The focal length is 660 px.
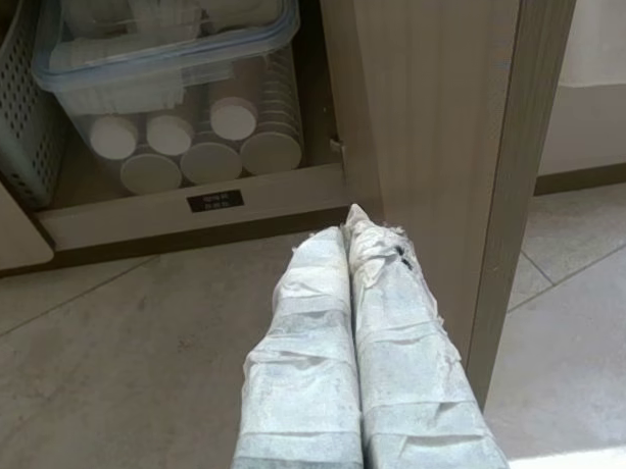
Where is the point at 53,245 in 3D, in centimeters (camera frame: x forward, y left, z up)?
(88.3, 35.0, -1.5)

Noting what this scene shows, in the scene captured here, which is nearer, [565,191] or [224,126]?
[224,126]

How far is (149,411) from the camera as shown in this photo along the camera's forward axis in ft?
2.59

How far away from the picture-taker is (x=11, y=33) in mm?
819

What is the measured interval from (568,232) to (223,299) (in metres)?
0.47

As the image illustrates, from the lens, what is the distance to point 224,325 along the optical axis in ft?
2.80

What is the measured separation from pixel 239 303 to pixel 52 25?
16.08 inches

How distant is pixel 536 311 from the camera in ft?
2.70

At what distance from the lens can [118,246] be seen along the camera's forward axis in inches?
36.65

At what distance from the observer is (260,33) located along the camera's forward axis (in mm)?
696

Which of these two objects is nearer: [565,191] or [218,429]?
[218,429]

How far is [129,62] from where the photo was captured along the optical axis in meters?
0.71

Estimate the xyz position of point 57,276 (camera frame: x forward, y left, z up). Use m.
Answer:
(0.937, 0.367, -0.062)

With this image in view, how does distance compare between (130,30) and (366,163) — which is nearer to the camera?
(366,163)

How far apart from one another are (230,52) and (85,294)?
418 mm

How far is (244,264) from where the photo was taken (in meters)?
0.91

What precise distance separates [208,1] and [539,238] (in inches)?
20.56

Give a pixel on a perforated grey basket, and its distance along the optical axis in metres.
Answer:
(10, 103), 0.820 metres
